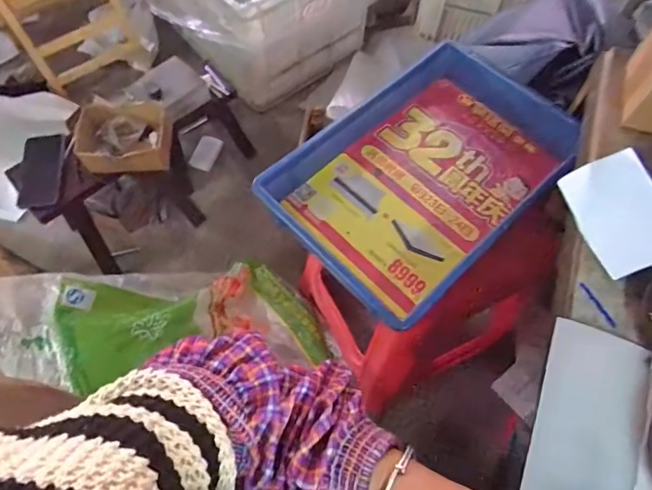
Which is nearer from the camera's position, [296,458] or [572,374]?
[296,458]

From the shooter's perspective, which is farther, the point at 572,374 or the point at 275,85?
the point at 275,85

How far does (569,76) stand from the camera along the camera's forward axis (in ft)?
2.47

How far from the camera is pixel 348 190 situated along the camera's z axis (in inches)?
27.32

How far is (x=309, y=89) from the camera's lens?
140.9 cm

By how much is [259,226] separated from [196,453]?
98.4 cm

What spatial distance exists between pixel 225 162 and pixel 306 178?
619mm

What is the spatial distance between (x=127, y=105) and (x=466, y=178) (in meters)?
0.66

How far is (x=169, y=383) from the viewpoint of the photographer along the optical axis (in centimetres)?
27.4

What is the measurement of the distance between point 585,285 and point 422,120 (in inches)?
15.18

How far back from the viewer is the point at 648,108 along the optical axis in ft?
1.79

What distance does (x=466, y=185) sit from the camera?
2.299 ft

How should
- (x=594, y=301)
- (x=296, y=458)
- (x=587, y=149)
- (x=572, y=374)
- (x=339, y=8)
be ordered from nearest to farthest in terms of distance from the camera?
(x=296, y=458)
(x=572, y=374)
(x=594, y=301)
(x=587, y=149)
(x=339, y=8)

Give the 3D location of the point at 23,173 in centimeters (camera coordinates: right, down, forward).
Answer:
(-58.6, -13.8, 89.4)

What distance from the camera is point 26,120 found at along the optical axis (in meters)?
1.18

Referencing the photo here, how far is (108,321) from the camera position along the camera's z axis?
0.82 metres

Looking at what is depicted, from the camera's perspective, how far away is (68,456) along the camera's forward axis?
0.534ft

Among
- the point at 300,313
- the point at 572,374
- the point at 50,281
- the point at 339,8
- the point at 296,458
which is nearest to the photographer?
the point at 296,458

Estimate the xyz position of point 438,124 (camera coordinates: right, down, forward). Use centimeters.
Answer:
(18.2, -19.5, 74.8)

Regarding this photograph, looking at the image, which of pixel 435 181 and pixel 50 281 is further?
pixel 50 281

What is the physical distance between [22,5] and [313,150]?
3.298ft

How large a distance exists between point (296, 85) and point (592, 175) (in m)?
1.01

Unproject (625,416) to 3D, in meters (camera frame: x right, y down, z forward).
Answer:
(0.267, 0.153, 0.411)
